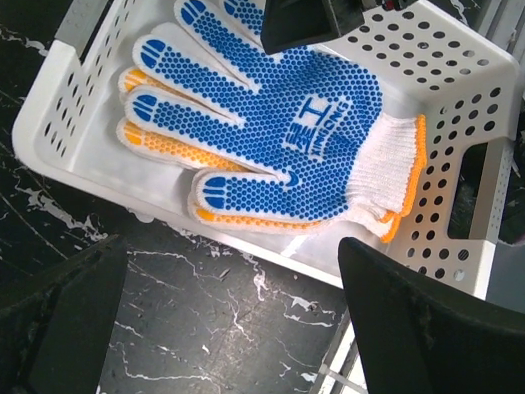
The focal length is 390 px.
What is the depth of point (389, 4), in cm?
18.2
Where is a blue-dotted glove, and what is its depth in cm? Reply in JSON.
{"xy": [294, 115], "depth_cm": 28.1}
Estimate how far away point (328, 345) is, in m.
0.310
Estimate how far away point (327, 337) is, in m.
0.310
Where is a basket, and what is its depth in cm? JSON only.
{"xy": [438, 70], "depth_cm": 32.2}
